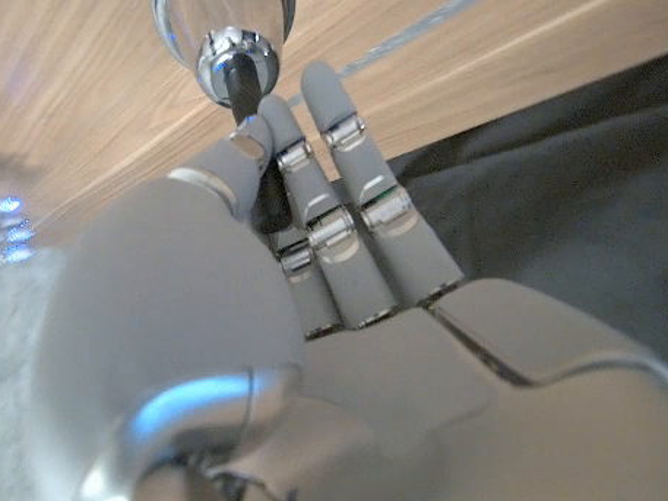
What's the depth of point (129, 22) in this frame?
approximately 25.3 cm
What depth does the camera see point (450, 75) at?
approximately 41.8 cm
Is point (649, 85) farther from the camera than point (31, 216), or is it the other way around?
point (31, 216)
